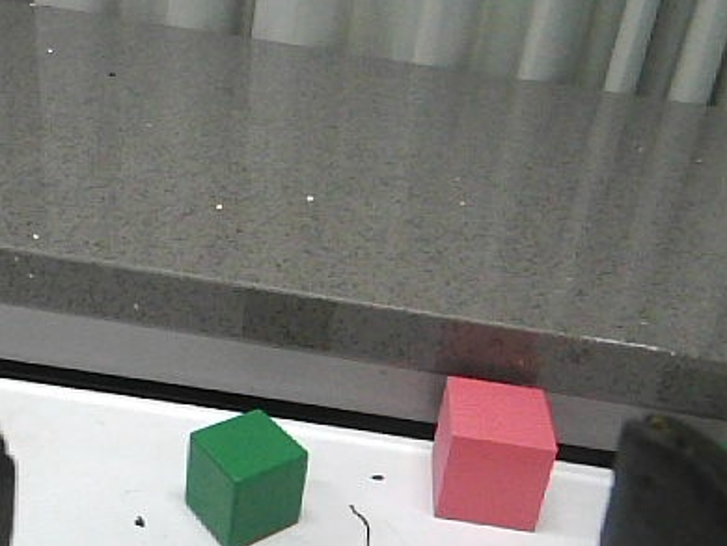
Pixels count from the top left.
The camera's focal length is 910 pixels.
[request] How far from the surface at (x=569, y=409) is the surface at (x=448, y=12)?
[reply] roughly 0.664 m
[request] Check which of the surface at (x=412, y=287) and the surface at (x=448, y=12) is farther from the camera.
[reply] The surface at (x=448, y=12) lies farther out.
[request] Which is at a greater distance from the camera, the surface at (x=586, y=518) or the surface at (x=468, y=230)?
[reply] I'd go with the surface at (x=468, y=230).
[request] Between the surface at (x=412, y=287) and the surface at (x=468, y=230), how far is it?
[reply] I get 0.114 m.
[request] From where this photo was taken, how far away is the surface at (x=8, y=306)?
[reply] The depth is 0.579 m.
[request] Depth of the surface at (x=82, y=312) from the viewer?
[reply] Roughly 0.578 m from the viewpoint.
[request] The surface at (x=569, y=409) is how far from the camera?
[reply] Roughly 0.590 m.
